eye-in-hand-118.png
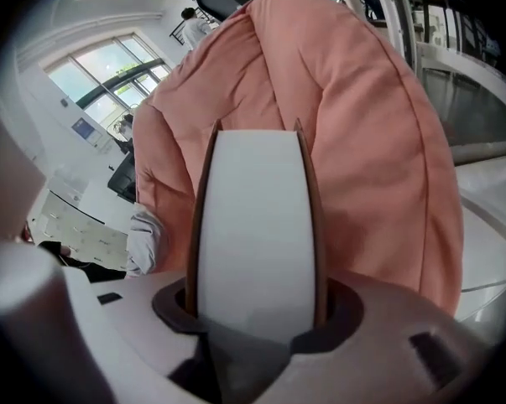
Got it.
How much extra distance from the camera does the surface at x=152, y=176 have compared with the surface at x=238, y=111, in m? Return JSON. {"answer_m": 0.102}
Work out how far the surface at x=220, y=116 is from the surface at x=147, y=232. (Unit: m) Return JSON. {"answer_m": 0.361}
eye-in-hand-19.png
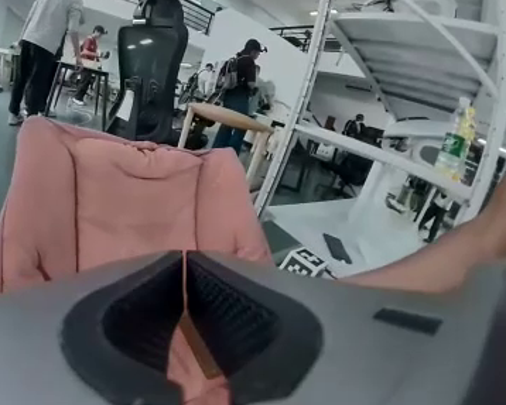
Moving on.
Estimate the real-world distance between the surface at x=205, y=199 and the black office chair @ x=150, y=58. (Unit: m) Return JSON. {"answer_m": 0.749}
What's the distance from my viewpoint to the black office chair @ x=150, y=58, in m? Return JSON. {"answer_m": 0.768}
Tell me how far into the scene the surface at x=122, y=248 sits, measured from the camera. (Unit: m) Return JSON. {"answer_m": 0.465}
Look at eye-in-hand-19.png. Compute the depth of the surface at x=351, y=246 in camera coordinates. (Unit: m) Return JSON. {"answer_m": 0.915}
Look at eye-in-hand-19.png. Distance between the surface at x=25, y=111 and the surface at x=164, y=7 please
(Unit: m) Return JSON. {"answer_m": 2.065}
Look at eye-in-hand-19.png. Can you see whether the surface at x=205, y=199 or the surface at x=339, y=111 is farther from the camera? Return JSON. {"answer": "surface at x=339, y=111"}
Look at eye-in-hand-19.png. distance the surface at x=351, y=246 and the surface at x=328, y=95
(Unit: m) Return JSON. {"answer_m": 4.846}
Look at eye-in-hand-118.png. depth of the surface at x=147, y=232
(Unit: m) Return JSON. {"answer_m": 0.285}
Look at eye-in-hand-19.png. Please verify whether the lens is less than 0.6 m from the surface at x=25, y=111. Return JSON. {"answer": false}
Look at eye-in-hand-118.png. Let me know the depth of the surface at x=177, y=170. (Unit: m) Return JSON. {"answer_m": 0.379}
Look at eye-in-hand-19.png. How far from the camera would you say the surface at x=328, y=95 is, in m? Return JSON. {"answer_m": 4.740}
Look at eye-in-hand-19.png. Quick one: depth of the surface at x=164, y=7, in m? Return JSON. {"answer_m": 0.639}
